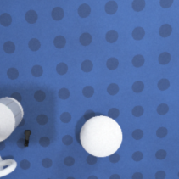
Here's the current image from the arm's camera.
Q: Estimate how far from the lens the ball near (101, 136) is.
[A] 316 millimeters
[B] 215 millimeters
A: [A] 316 millimeters
Q: Need depth of the bolt near (27, 136) from the camera.
[A] 716 millimeters
[B] 354 millimeters
A: [B] 354 millimeters
Q: Distance of pixel (2, 42) from the lens?
[A] 349 millimeters
[B] 160 millimeters
[C] 763 millimeters
A: [A] 349 millimeters
Q: depth from camera for pixel (111, 146)
[A] 320 millimeters
[B] 696 millimeters
[C] 147 millimeters
[D] 1516 millimeters
A: [A] 320 millimeters
